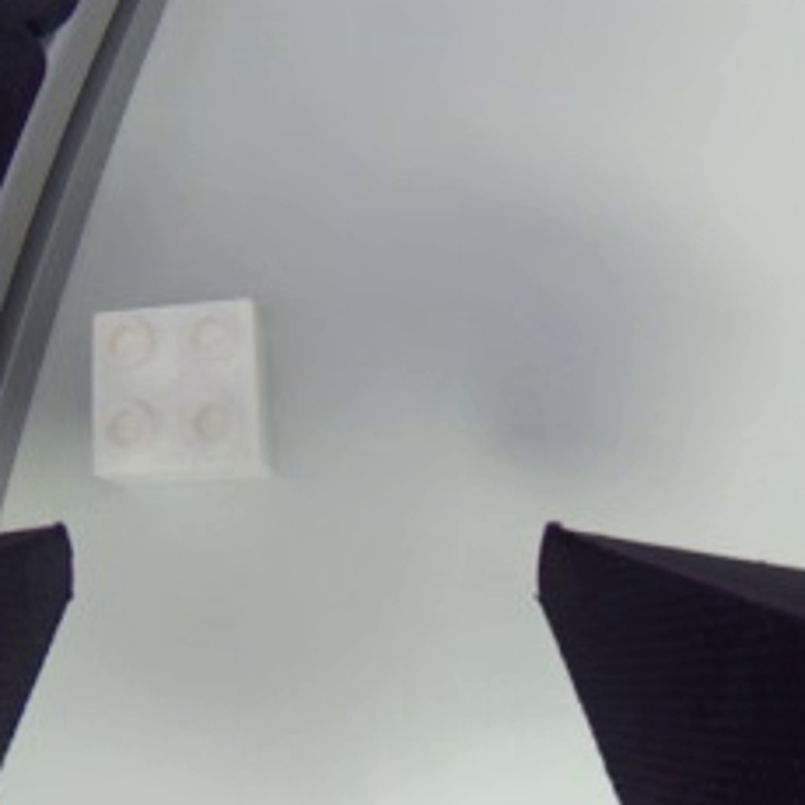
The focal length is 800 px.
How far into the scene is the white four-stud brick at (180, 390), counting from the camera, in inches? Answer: I'd say 5.7 in.
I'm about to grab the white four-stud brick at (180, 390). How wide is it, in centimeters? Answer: Just about 3.2 cm.
